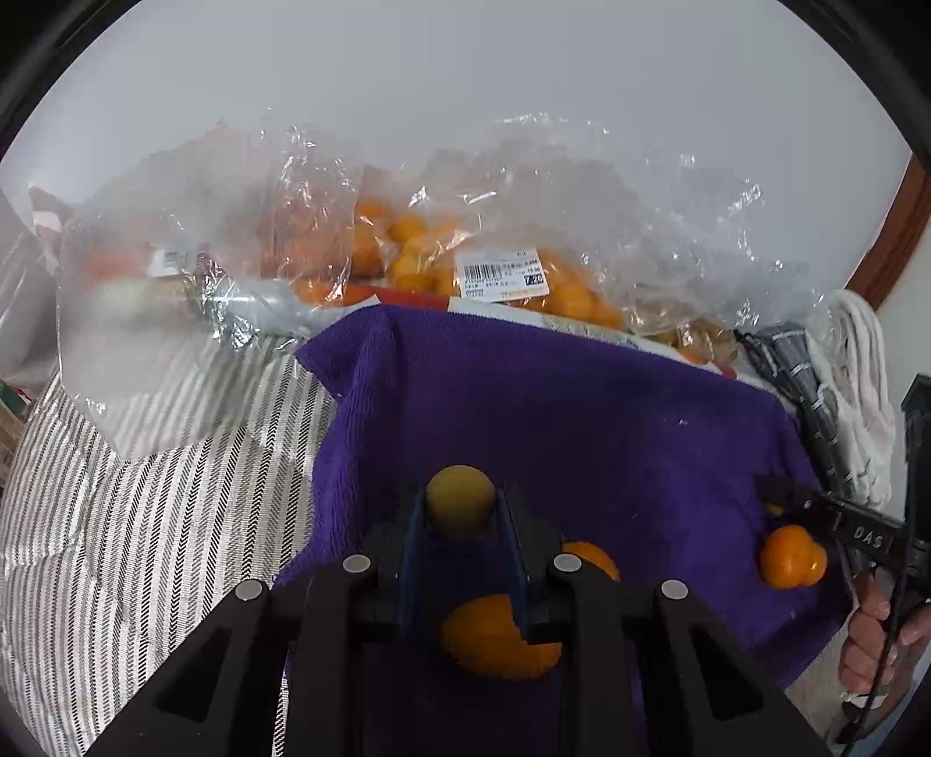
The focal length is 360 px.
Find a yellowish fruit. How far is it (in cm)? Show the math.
Pixel: (459, 499)
Endpoints: (451, 465), (471, 533)
Span in pixels = √((471 − 451)² + (533 − 465)²) = 71 px
True span ≈ 2.3 cm
Depth = focal length × true span / span in pixels = 360 × 2.3 / 71 = 11.7 cm
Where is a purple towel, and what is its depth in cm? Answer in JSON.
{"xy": [553, 396], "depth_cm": 18.3}
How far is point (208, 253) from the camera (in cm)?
14.8
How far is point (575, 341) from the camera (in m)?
0.179
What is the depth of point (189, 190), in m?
0.139
